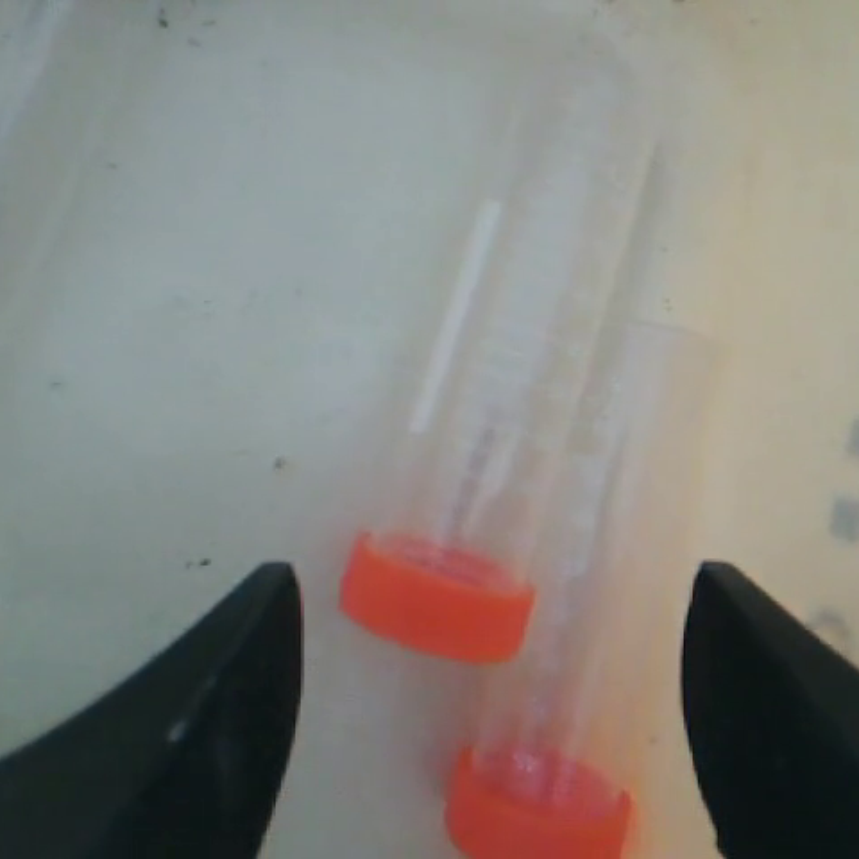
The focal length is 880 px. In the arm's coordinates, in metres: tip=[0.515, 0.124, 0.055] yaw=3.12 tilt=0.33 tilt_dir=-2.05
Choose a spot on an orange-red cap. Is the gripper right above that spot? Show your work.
Orange-red cap: pixel (439, 600)
Going straight down, the gripper lands at: (455, 544)
Gap right in the picture ≈ -0.004 m
Gap up in the picture ≈ -0.010 m
Picture right, in the arm's axes = (cos(yaw), sin(yaw)) = (cos(3.12), sin(3.12)) = (-1.000, 0.022)
Picture up, in the arm's axes = (-sin(yaw), cos(yaw)) = (-0.022, -1.000)
Move = gap right × picture right + gap up × picture up = -0.004 × (-1.000, 0.022) + (-0.010) × (-0.022, -1.000) = (0.004, 0.010) m
Target = tip + move = (0.515, 0.124) + (0.004, 0.010) = (0.519, 0.134) m
Distance to move = √(0.004² + 0.010²) = 0.011 m
Lined up (within 0.02 m)? 0.011 < 0.02, so yes
